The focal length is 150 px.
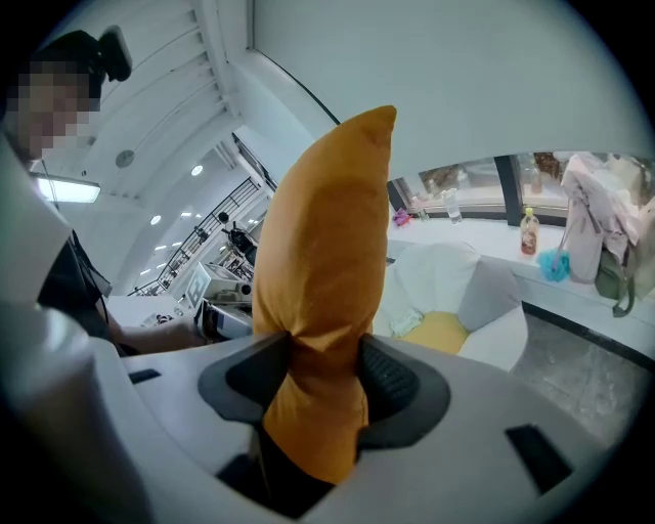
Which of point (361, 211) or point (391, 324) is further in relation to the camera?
point (391, 324)

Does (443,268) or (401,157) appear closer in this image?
(443,268)

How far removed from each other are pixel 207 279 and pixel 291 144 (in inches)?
67.74

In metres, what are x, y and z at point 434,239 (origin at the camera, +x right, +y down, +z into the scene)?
(0.719, -0.118, 0.900)

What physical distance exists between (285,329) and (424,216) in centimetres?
131.5

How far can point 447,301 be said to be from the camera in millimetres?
688

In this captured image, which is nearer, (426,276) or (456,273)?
(456,273)

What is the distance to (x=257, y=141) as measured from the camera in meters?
2.04

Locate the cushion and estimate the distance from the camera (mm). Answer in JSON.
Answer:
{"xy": [321, 275], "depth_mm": 94}

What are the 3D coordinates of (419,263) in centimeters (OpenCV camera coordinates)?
(52.4, 3.2, 79.4)

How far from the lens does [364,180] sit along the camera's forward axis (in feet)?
0.31

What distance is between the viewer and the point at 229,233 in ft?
8.22

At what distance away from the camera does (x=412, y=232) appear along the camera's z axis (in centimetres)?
112.2

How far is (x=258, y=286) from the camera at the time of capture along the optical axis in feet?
0.37

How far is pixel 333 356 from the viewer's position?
92 millimetres

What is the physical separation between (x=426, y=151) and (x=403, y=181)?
591 mm

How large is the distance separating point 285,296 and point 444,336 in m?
0.86

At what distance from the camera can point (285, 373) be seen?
0.322 ft
